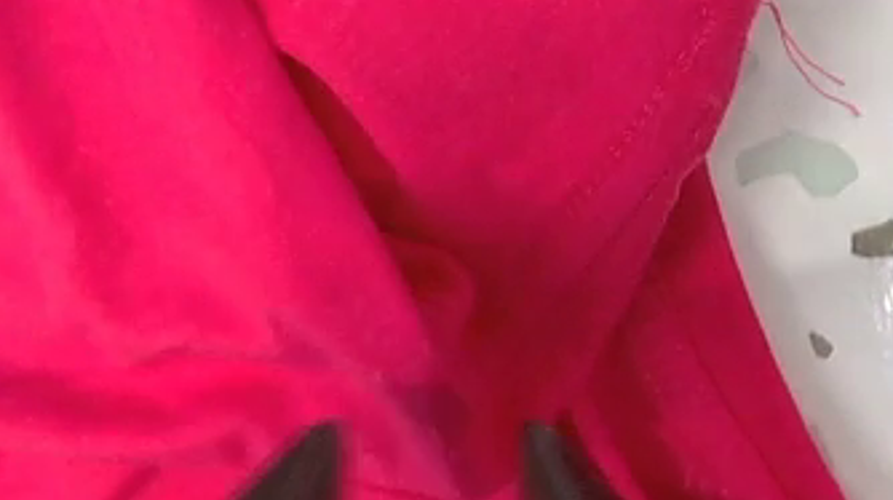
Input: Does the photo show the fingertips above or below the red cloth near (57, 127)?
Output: below
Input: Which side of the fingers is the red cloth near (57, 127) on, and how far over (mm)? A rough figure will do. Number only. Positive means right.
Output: -67
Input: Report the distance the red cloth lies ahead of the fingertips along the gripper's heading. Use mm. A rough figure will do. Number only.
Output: 65
